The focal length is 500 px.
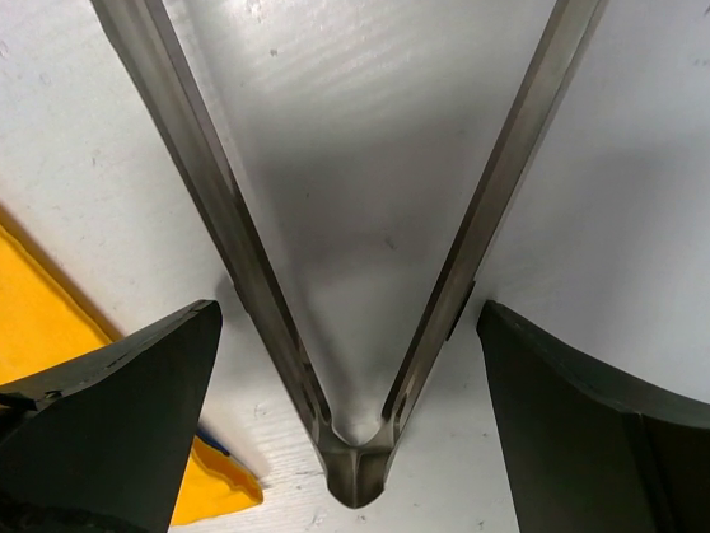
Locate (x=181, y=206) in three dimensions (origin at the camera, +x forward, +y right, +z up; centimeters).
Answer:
(13.6, -4.7, 1.6)

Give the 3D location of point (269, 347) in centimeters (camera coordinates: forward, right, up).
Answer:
(15.9, -2.7, -2.6)

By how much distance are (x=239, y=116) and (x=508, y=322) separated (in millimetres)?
84

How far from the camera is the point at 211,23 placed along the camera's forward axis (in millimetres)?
109

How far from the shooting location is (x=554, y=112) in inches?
4.45

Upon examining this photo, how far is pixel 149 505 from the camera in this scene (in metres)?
0.11

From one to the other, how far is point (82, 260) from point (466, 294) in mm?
114

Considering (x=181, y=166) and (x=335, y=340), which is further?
(x=335, y=340)

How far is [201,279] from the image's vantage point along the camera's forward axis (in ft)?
0.49

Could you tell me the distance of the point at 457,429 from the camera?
0.593 ft

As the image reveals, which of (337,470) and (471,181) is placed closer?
(471,181)

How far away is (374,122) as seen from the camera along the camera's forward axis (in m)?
0.12

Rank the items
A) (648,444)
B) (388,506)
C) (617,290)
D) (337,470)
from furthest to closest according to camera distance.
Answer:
(388,506) > (337,470) > (617,290) > (648,444)

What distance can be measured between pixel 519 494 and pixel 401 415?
64 millimetres

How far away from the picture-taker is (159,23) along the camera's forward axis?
0.11 meters

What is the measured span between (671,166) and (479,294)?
0.194 feet

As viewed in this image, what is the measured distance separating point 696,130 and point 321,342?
0.385 ft

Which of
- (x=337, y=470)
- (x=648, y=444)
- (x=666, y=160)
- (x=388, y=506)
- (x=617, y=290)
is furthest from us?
(x=388, y=506)

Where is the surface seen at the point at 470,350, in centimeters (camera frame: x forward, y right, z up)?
(15.8, 3.7, -2.7)

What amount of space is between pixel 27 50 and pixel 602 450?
0.470 ft

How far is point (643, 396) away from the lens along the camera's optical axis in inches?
3.12

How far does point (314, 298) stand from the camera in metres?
0.15

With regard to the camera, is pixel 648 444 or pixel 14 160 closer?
pixel 648 444
